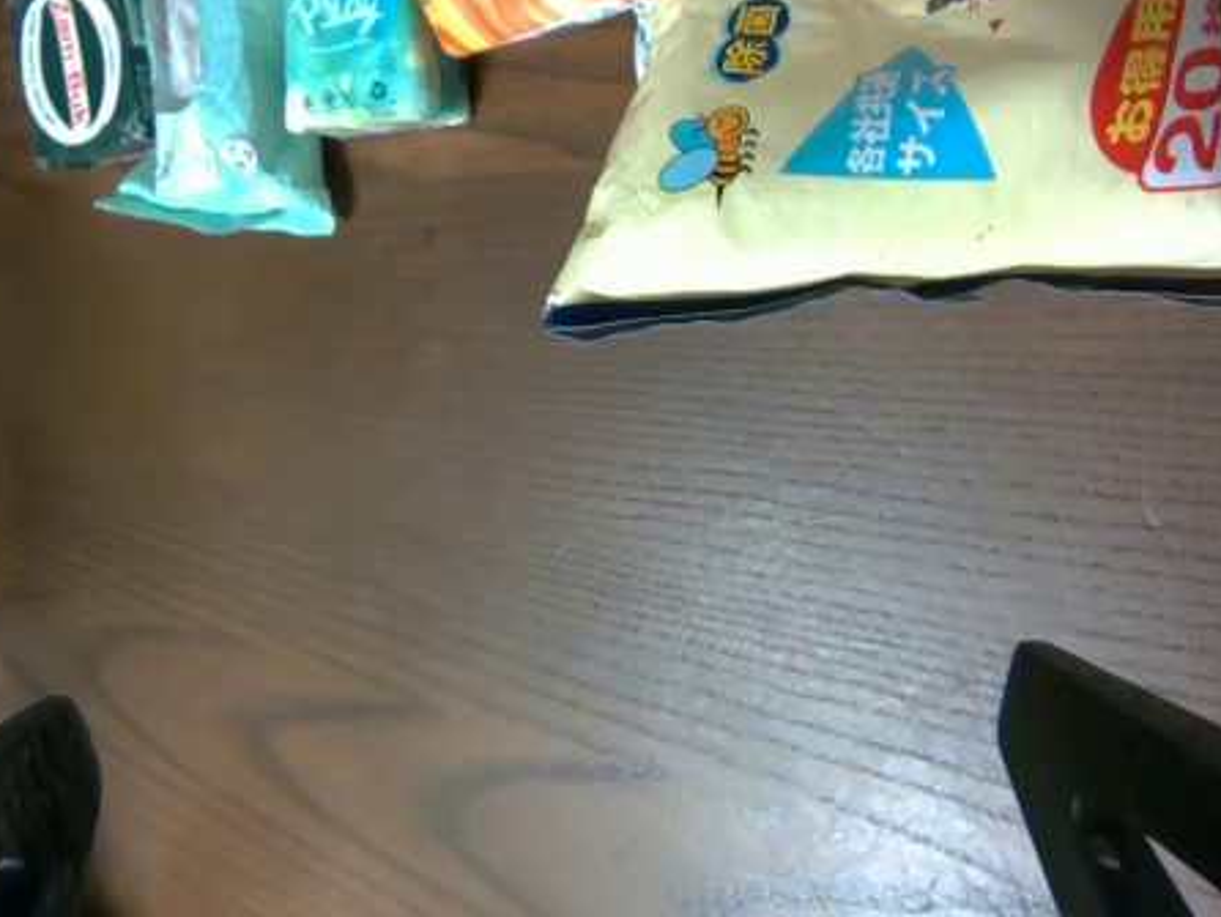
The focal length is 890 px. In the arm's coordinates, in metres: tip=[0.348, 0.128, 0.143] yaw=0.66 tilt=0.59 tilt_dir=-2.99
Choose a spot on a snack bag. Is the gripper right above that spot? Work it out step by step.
Snack bag: pixel (940, 135)
Spot straight below the gripper: (832, 477)
Error right in the image ≈ 0.029 m
Error up in the image ≈ 0.073 m
Image right, in the arm's axes = (cos(yaw), sin(yaw)) = (cos(0.66), sin(0.66)) = (0.790, 0.613)
Image up, in the arm's axes = (-sin(yaw), cos(yaw)) = (-0.613, 0.790)
Move = error right × image right + error up × image up = 0.029 × (0.790, 0.613) + 0.073 × (-0.613, 0.790) = (-0.022, 0.075) m
New position = tip + move = (0.348, 0.128) + (-0.022, 0.075) = (0.326, 0.203) m
Distance to move = √((-0.022)² + 0.075²) = 0.078 m
Lined up (within 0.02 m)? 0.078 ≥ 0.02, so no
